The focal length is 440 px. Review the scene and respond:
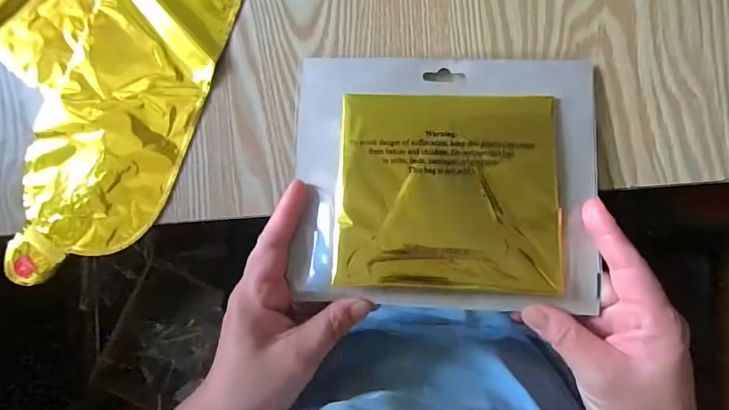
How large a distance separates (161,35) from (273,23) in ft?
0.263

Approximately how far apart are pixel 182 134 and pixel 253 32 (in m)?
0.088

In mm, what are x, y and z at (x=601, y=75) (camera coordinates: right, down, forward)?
(158, -86, 296)

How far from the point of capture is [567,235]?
276 millimetres

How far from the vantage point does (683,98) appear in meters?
0.293

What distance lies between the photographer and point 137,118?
1.047 feet

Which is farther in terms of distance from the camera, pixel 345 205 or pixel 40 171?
pixel 40 171

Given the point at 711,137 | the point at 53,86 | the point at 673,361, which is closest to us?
the point at 673,361

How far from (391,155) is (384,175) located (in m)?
0.014

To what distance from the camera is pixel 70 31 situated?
0.319 metres

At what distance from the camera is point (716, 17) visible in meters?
0.294

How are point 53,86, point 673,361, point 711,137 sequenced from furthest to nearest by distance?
point 53,86, point 711,137, point 673,361

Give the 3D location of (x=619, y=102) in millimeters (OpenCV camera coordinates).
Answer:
(170, -68, 296)

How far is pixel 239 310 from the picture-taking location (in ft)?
0.857

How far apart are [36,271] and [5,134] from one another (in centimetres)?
10.6

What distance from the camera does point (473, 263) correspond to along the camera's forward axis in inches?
10.93

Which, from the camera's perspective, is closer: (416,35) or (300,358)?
(300,358)

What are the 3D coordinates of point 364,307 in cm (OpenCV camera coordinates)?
(0.0, 6.4, 28.0)

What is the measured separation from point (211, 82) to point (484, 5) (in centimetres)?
19.9

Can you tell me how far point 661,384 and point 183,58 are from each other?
35.8 centimetres

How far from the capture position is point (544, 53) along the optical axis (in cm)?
30.0

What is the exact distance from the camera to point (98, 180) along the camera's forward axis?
0.321 m

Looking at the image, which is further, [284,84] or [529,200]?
[284,84]
